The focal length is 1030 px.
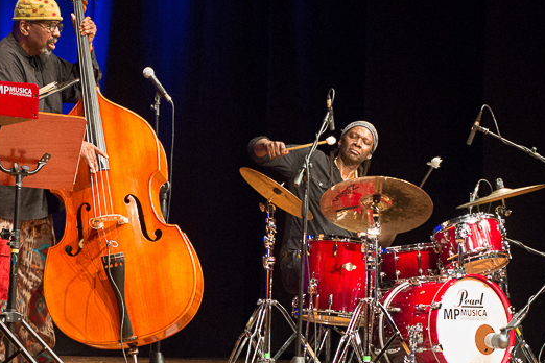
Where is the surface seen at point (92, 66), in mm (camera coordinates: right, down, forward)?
(-789, -505, 4528)

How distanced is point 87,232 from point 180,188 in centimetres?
184

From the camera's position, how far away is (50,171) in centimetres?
358

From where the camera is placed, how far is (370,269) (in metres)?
4.71

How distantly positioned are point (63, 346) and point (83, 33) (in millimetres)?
2196

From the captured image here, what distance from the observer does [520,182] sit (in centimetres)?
632

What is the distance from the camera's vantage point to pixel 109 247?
4262mm

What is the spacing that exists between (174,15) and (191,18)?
11 centimetres

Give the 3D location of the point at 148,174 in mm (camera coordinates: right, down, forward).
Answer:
(-529, -28, 4402)

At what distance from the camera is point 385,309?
15.6 feet

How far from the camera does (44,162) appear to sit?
3487mm

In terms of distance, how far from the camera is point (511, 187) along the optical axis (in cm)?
640

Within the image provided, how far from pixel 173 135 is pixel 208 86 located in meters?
0.60

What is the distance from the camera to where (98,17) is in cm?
589

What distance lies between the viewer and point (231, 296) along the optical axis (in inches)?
244

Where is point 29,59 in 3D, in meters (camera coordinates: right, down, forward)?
(-1.11, -0.55, 4.71)

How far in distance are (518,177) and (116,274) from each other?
9.96 feet

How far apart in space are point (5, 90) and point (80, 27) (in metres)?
1.87
